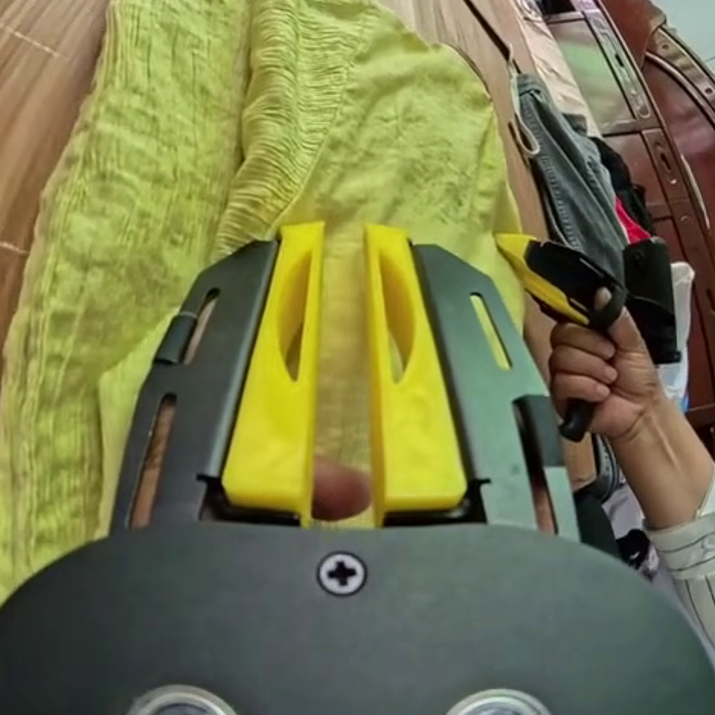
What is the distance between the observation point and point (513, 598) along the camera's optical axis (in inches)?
2.09

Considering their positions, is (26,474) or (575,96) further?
(575,96)

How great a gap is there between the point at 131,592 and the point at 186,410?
0.034m

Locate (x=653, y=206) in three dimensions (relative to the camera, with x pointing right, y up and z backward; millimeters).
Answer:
(1069, 469, -1265)

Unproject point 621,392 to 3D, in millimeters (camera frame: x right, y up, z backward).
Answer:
(201, -37, -303)

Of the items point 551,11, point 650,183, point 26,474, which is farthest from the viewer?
point 551,11

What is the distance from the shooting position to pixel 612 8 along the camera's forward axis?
4.751 feet

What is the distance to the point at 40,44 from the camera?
0.104 m

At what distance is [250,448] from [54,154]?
0.414 ft

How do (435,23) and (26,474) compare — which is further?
(435,23)

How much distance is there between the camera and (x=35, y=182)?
0.110 meters

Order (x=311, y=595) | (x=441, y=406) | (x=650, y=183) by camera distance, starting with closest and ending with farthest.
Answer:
1. (x=311, y=595)
2. (x=441, y=406)
3. (x=650, y=183)

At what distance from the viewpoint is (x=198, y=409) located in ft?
0.249

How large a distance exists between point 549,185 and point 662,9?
199.4 cm

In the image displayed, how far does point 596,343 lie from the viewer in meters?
0.290

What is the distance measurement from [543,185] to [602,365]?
1.632ft

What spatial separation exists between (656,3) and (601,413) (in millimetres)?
2486

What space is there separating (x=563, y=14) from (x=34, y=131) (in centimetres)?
238.9

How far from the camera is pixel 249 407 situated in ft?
0.256

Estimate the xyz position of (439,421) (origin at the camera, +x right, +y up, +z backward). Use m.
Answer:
(0.015, -0.012, -0.078)

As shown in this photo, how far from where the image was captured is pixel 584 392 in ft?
0.969

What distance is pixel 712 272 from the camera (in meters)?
1.155

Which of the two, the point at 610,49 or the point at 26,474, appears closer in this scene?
the point at 26,474
